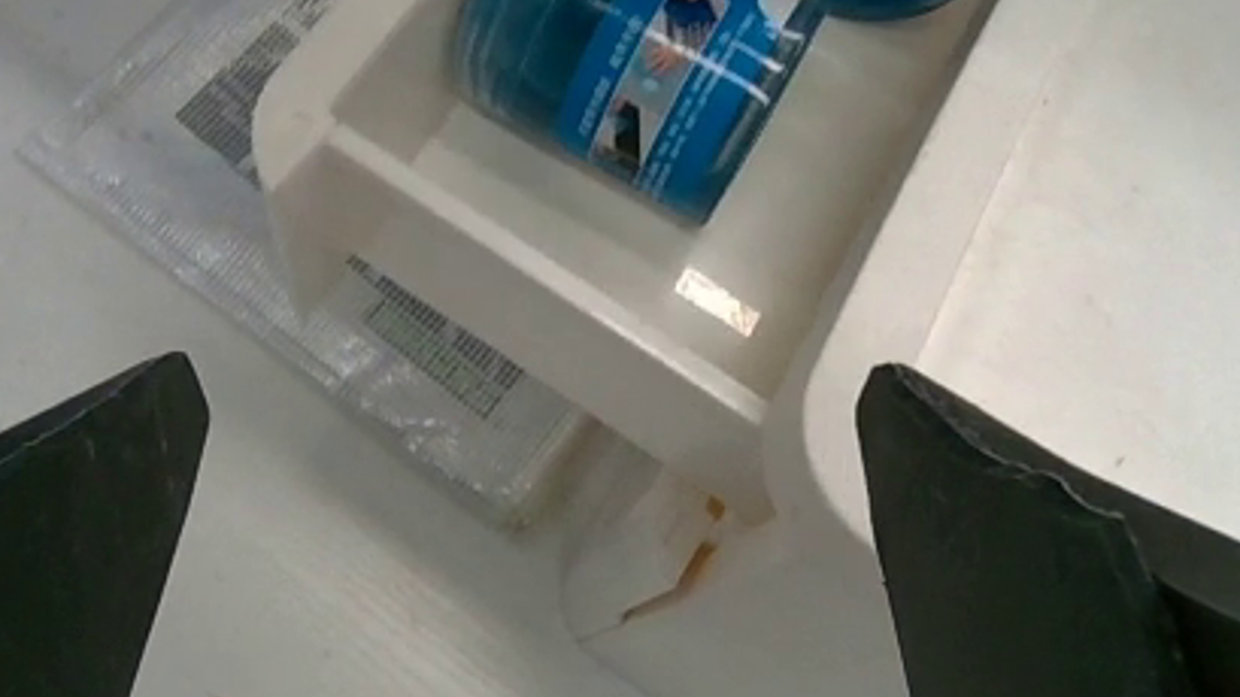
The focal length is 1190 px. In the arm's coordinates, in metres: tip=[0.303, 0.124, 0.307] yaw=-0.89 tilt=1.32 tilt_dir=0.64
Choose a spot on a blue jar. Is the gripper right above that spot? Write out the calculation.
Blue jar: pixel (635, 40)
Where the gripper would land: (414, 650)
Gap right in the picture: about 0.029 m
Gap up in the picture: about 0.101 m
Picture right, in the arm's axes = (cos(yaw), sin(yaw)) = (cos(-0.89), sin(-0.89)) = (0.629, -0.777)
Picture up, in the arm's axes = (-sin(yaw), cos(yaw)) = (0.777, 0.629)
Move = gap right * picture right + gap up * picture up = 0.029 * (0.629, -0.777) + 0.101 * (0.777, 0.629) = (0.097, 0.041) m
New position = tip + move = (0.303, 0.124) + (0.097, 0.041) = (0.400, 0.165) m
Distance to move = sqrt(0.097^2 + 0.041^2) = 0.105 m
Lined up (within 0.02 m)? 0.105 >= 0.02, so no
